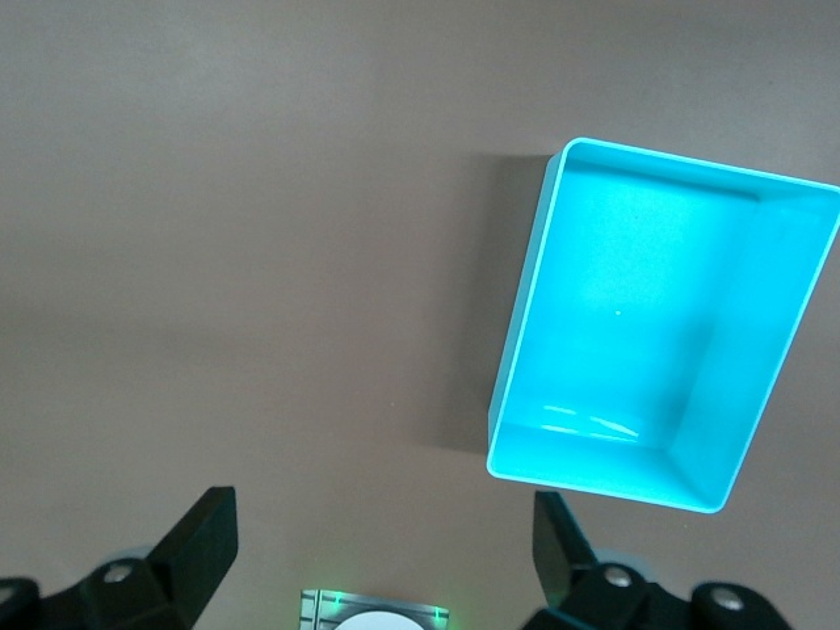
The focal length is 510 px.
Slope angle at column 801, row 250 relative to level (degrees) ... 88°
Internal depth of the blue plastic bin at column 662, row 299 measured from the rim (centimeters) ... 11.2 cm
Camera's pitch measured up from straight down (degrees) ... 16°
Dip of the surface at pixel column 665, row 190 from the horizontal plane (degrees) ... 1°
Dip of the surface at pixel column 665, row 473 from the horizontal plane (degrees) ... 87°
